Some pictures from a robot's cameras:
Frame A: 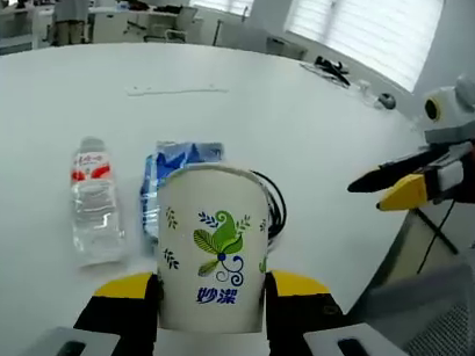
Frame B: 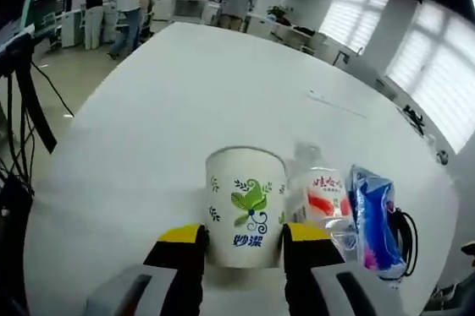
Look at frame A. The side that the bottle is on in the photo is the left.
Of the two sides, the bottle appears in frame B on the right.
